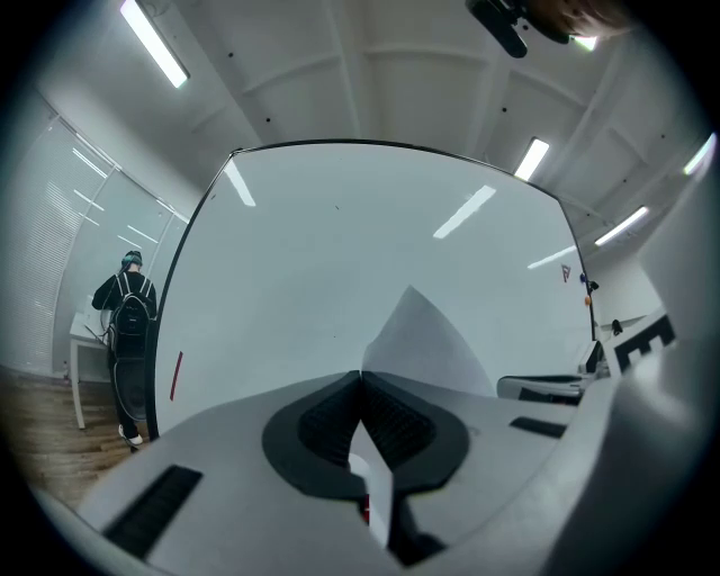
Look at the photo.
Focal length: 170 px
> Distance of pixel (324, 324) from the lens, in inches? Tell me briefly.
Measured from the camera, pixel (324, 324) is 10.7 inches away.
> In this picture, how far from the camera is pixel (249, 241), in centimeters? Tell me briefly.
From where the picture was taken, pixel (249, 241) is about 31.8 centimeters away.
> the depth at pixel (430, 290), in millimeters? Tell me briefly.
From the viewpoint of this photo, pixel (430, 290) is 284 millimeters away.
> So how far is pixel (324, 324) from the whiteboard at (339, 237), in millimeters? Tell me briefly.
Straight-line distance, pixel (324, 324) to the whiteboard at (339, 237): 162 millimeters.
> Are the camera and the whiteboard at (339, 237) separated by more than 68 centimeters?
no
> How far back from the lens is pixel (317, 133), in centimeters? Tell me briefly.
Pixel (317, 133) is at a depth of 192.6 centimeters.
